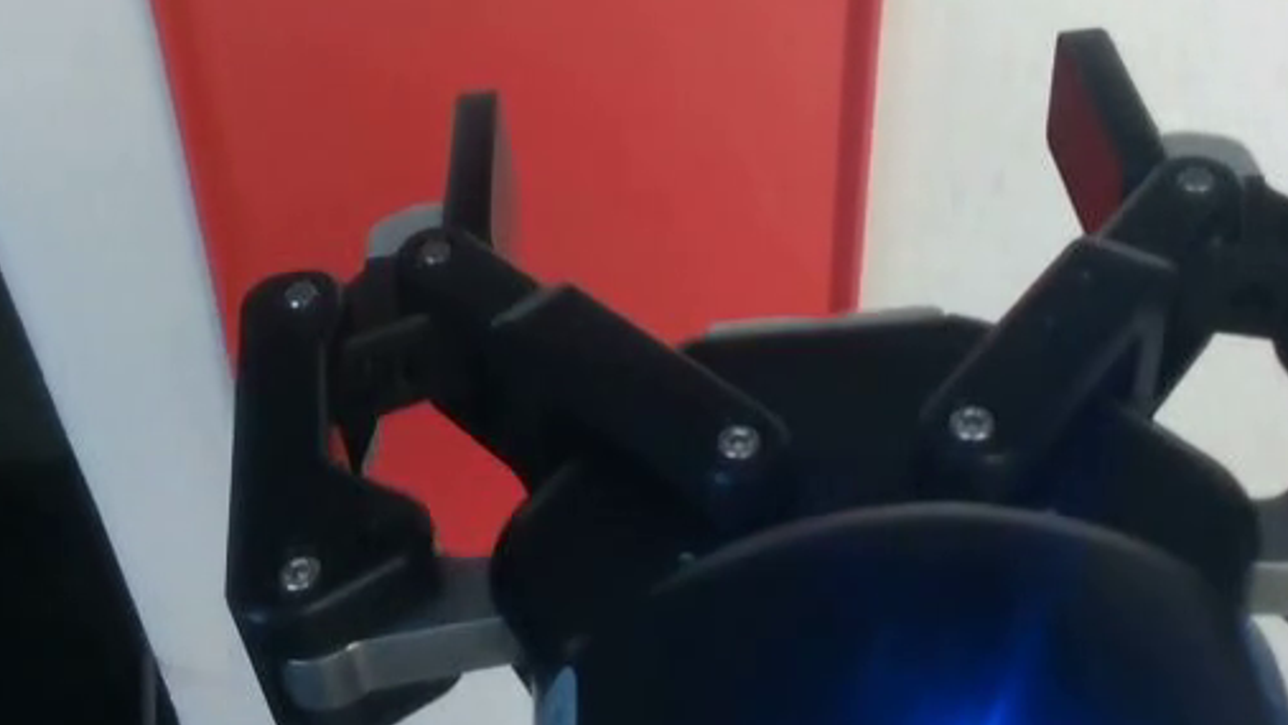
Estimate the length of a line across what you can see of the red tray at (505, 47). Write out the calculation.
True size ≈ 25.8 cm
Opposite edges: (165, 58), (873, 50)
Size in pixels = √((873 − 165)² + (58 − 50)²) = 708 px
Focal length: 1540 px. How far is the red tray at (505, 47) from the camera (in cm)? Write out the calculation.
Depth = focal length × true size / size in pixels = 1540 × 25.8 / 708 = 56.1 cm
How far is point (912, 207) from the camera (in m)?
0.617
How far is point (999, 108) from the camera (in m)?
0.591
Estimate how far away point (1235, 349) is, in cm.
65.6
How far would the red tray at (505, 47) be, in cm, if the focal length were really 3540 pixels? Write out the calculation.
Depth = focal length × true size / size in pixels = 3540 × 25.8 / 708 = 129.0 cm
